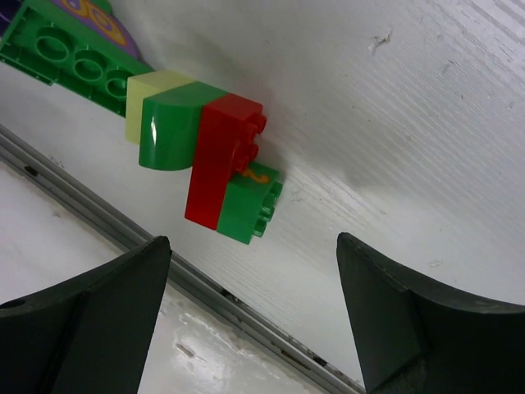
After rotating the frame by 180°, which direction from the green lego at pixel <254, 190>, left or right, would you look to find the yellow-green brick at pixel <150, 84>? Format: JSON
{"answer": "right"}
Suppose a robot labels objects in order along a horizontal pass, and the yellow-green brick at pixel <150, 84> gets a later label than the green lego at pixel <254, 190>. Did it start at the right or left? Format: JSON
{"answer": "right"}
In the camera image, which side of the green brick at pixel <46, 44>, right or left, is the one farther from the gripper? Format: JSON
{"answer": "left"}
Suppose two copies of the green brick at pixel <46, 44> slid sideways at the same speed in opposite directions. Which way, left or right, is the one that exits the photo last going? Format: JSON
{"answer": "right"}
